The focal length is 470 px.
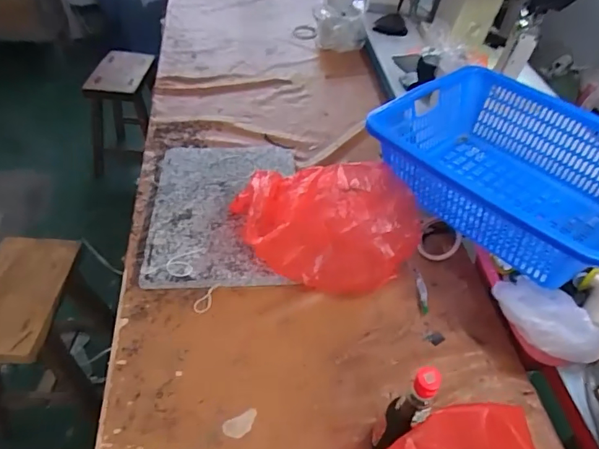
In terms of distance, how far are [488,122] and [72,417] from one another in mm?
1337

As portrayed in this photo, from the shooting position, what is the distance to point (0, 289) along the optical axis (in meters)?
1.153

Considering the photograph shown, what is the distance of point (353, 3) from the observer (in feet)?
5.981

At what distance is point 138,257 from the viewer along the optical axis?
945 millimetres

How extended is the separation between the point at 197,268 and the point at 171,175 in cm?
29.1

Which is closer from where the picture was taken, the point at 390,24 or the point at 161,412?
the point at 161,412

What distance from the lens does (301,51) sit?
5.388 ft

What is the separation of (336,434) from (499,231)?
0.446 meters

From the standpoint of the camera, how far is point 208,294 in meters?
0.879

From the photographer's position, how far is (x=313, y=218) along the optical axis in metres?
0.869

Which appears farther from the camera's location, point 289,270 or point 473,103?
point 473,103

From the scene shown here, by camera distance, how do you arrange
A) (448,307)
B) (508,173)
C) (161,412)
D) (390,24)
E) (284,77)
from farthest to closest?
(390,24) > (284,77) > (508,173) > (448,307) > (161,412)

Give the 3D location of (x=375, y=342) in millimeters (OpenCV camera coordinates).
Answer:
(135, 208, 830)

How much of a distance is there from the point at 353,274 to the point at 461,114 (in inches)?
21.80

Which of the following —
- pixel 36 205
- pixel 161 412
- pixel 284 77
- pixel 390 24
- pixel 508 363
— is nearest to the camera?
pixel 161 412

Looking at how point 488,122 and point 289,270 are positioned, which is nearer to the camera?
point 289,270

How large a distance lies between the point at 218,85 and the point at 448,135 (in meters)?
0.707

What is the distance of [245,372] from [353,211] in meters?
0.350

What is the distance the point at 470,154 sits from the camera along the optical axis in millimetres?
1144

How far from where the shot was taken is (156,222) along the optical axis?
970 mm

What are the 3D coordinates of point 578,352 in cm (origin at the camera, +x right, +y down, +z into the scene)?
(44.2, 20.2, 72.6)

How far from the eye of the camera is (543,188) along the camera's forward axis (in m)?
1.077

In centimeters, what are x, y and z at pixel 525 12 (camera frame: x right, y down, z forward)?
(60.6, -57.0, 124.2)
